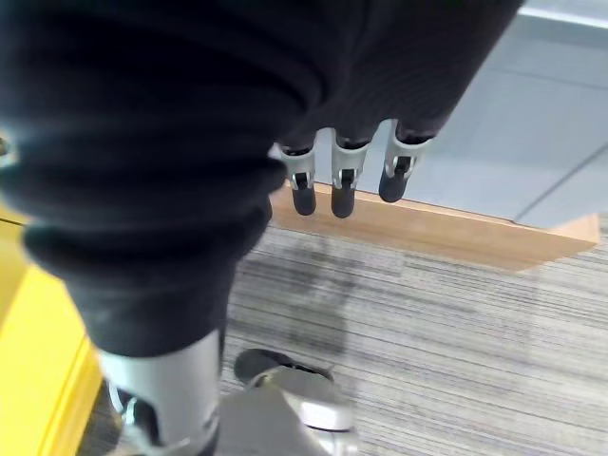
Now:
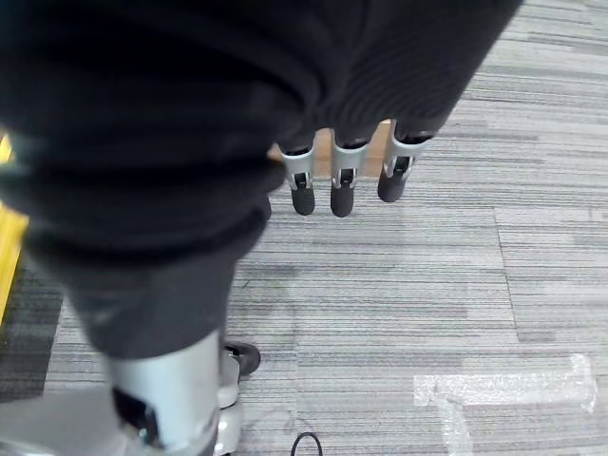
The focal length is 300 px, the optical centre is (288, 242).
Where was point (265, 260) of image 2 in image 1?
[356, 346]
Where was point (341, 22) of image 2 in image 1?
on the gripper
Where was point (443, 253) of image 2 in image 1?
[579, 387]
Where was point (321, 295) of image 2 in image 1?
[416, 406]
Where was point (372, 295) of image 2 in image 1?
[480, 422]
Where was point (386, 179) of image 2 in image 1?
on the gripper
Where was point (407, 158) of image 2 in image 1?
on the gripper
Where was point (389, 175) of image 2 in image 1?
on the gripper
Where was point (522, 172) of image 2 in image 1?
out of view
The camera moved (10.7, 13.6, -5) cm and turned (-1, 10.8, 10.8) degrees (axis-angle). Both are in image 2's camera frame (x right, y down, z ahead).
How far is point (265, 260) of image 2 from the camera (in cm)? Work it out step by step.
Match in image 1: (356, 346)
Lens distortion: small
Corrected for the turn = (356, 346) rotated by (1, -10.8, -10.8) degrees = (315, 328)
Parallax in y = 328 - 260 = 68 px
Pixels from centre = 328 - 242 = 86 px
Depth = (focal length · move down - pixels from centre · move ahead) / parallax = (300 · 13.6 - 86 · (-5)) / 68 = (4080 - (-430)) / 68 = 4510 / 68 = 66.3 cm
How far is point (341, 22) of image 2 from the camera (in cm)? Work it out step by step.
Match in image 1: it moves with the camera, so can't triangulate
Depth by eye ≈ 5.3 cm
